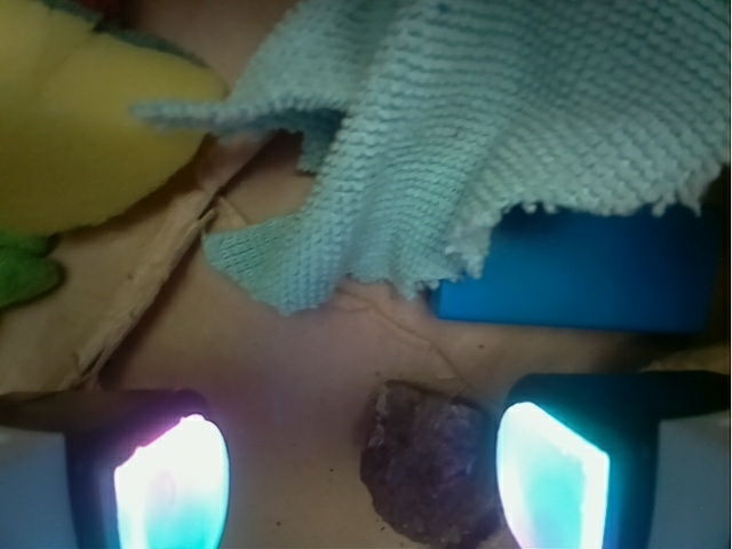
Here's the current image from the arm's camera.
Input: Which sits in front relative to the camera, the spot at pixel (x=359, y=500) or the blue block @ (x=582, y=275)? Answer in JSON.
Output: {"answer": "blue block @ (x=582, y=275)"}
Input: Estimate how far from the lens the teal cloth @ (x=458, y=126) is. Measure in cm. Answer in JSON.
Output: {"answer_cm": 6.6}
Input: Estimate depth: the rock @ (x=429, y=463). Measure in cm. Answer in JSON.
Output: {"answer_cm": 6.9}
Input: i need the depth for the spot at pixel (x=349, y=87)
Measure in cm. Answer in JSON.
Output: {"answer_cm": 6.0}
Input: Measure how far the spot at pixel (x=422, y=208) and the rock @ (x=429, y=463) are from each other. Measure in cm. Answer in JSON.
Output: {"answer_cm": 4.8}
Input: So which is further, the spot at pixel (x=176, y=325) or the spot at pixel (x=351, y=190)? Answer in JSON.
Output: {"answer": "spot at pixel (x=176, y=325)"}
